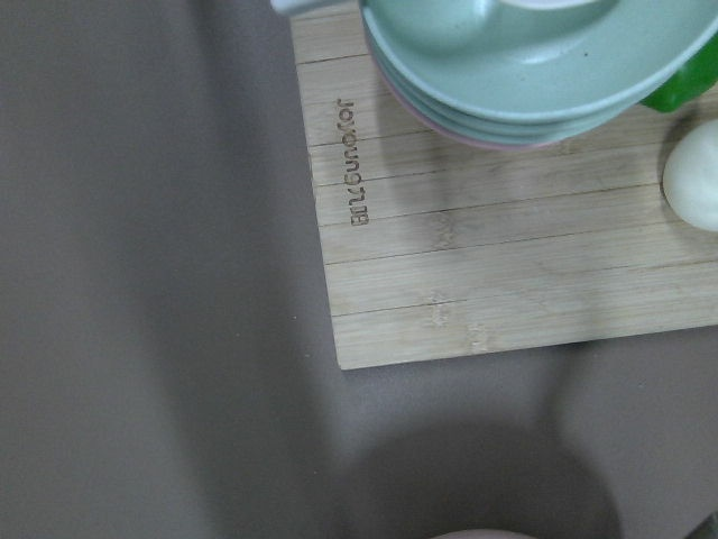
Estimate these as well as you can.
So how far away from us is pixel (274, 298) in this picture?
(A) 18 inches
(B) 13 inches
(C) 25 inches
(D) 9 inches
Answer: B
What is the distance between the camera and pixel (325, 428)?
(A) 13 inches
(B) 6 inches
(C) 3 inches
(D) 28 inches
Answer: A
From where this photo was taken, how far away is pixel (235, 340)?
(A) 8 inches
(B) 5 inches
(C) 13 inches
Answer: C
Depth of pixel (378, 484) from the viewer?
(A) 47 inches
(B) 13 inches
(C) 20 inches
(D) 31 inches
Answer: B
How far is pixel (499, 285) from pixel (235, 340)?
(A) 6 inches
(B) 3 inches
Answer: A
